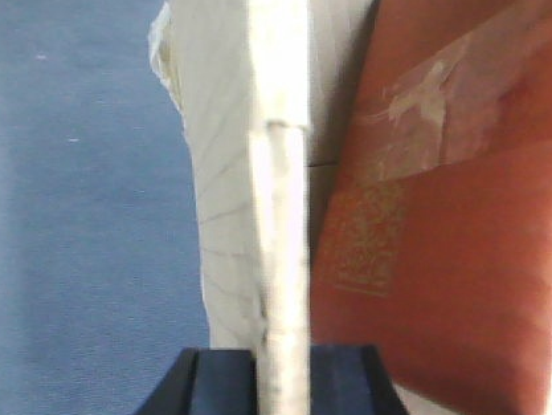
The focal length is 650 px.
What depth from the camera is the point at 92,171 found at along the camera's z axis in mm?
631

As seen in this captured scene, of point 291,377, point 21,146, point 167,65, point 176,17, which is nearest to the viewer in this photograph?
point 291,377

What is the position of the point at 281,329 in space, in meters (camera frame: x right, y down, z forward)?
(0.001, 0.016, 0.083)

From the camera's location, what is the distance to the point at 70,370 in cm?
49.8

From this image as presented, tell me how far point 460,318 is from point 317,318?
0.266ft

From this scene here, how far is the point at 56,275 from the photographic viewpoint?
553 mm

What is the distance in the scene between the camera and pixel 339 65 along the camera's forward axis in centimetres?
26.7

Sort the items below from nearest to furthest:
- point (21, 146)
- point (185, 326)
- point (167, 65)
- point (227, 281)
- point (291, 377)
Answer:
point (291, 377) → point (227, 281) → point (167, 65) → point (185, 326) → point (21, 146)

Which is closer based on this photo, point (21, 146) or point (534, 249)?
point (534, 249)

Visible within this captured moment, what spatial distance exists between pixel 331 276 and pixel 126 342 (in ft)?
1.072

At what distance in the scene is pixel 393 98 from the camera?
0.209 metres

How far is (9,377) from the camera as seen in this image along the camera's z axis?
0.489m

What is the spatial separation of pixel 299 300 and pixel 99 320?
0.468 metres

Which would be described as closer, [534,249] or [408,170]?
[534,249]

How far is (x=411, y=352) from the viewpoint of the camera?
0.534ft

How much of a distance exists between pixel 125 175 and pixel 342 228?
0.432m

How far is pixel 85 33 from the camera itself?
30.48 inches

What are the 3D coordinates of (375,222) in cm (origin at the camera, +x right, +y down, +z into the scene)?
(3.0, 0.4, 19.9)

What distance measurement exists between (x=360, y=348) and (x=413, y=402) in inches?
5.67

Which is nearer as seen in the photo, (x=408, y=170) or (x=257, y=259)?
(x=257, y=259)

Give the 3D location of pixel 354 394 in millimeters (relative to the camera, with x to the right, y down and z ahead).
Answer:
(11, 26, 92)

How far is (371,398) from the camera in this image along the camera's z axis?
0.092m

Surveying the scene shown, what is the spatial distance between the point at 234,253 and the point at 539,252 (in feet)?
0.205
